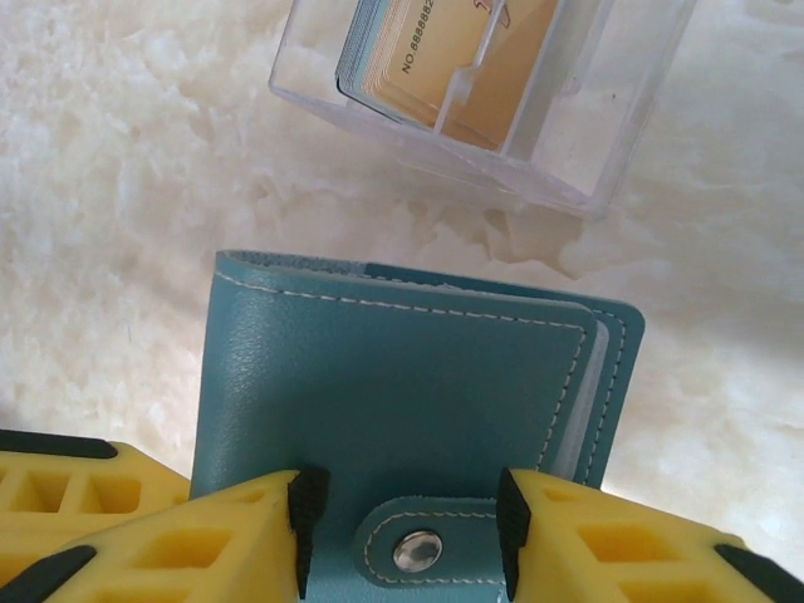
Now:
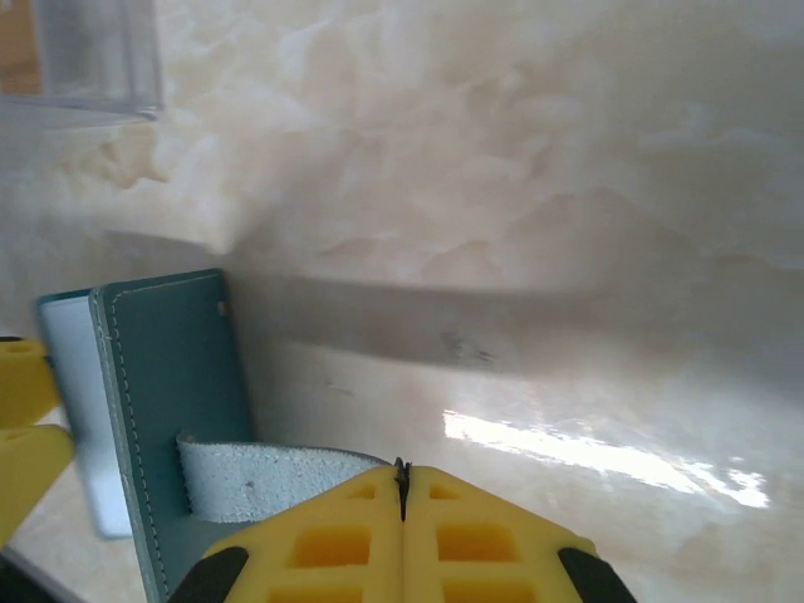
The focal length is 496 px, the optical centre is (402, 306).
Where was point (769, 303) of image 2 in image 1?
out of view
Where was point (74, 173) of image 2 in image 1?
[427, 218]
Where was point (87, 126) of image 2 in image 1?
[475, 184]
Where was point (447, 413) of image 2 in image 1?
out of view
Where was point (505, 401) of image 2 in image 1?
out of view
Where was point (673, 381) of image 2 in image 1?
out of view
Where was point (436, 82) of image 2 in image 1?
out of view
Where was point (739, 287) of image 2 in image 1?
out of view
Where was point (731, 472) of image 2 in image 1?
out of view
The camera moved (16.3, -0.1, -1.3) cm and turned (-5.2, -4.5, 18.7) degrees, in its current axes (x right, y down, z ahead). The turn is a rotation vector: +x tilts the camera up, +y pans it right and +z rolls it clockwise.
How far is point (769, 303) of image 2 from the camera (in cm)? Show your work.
Match in image 1: out of view, so can't triangulate
Depth ≈ 10.3 cm
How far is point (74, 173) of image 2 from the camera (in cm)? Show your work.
Match in image 1: (427, 218)
Lens distortion: small
With the camera's turn undone = (427, 218) rotated by (5.2, 4.5, -18.7) degrees = (429, 161)
Parallax in x = 429 − 74 = 355 px
Pixels from centre = 429 − 402 = 27 px
Depth = (focal length × move right − pixels from centre × move ahead) / parallax = (496 × 16.3 − 27 × (-1.3)) / 355 = (8084.8 − (-35.1)) / 355 = 8119.9 / 355 = 22.9 cm
